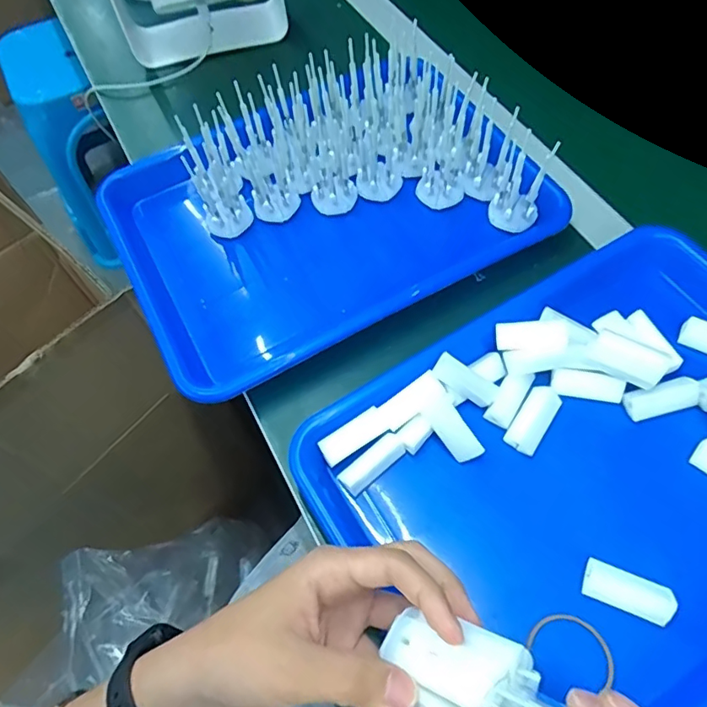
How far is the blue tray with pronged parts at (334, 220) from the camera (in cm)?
44.7
